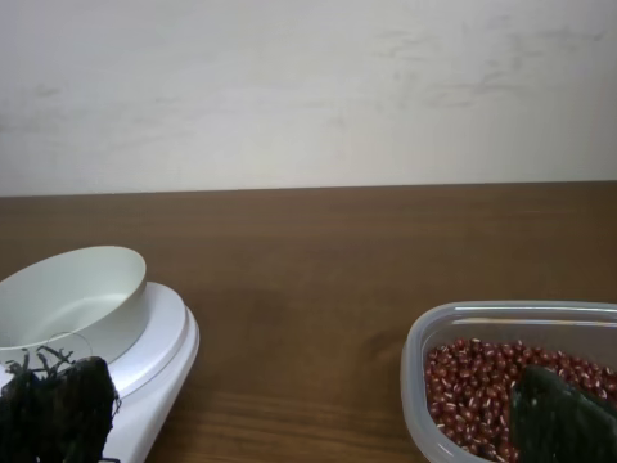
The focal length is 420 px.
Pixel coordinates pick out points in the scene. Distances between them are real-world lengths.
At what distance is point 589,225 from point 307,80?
39.2 centimetres

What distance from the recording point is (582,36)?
485 millimetres

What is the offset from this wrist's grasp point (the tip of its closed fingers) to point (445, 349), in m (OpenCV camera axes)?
(0.082, 0.037, 0.158)

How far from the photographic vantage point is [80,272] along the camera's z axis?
1.173ft

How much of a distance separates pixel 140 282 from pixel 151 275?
17.6 cm

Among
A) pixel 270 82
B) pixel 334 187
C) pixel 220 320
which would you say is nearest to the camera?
pixel 220 320

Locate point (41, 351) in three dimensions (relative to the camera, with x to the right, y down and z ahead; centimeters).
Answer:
(-16.4, 7.4, 25.8)

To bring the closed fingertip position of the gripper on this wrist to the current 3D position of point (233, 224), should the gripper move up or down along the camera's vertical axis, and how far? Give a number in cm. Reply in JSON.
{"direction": "up", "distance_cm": 4.4}

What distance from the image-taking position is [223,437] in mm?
282

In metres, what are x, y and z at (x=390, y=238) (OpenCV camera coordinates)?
(0.096, 0.008, 0.486)

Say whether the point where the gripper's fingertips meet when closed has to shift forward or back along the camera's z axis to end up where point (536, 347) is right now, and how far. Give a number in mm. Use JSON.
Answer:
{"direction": "forward", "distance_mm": 161}

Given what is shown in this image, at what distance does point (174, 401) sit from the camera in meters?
0.313

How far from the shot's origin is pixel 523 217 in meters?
0.495

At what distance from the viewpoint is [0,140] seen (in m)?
0.713

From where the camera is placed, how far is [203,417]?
0.298m

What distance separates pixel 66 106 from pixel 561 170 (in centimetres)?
74.3

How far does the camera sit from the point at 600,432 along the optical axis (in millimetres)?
66

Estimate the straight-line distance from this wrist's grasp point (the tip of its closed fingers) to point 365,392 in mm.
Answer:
226

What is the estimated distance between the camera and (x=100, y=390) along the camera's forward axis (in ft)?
0.299

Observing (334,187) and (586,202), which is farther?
(334,187)

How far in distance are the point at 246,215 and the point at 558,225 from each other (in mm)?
391

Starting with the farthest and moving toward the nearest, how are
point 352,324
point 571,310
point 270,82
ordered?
point 270,82, point 352,324, point 571,310

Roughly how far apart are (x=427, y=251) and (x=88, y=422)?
1.344 ft

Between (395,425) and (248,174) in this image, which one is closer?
(395,425)

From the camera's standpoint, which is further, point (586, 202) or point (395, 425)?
point (586, 202)

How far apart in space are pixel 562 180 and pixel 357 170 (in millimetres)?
286

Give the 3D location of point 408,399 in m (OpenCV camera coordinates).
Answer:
(0.050, 0.084, 0.208)
